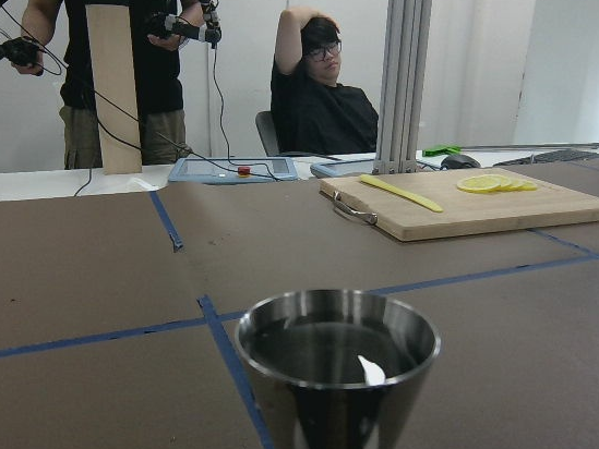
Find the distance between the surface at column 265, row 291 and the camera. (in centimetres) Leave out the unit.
43.2

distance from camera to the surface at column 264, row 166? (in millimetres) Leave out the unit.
1265

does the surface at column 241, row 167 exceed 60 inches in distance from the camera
No

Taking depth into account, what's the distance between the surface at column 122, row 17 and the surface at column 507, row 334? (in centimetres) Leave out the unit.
115.1

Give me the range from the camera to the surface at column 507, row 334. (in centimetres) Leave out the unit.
37.4

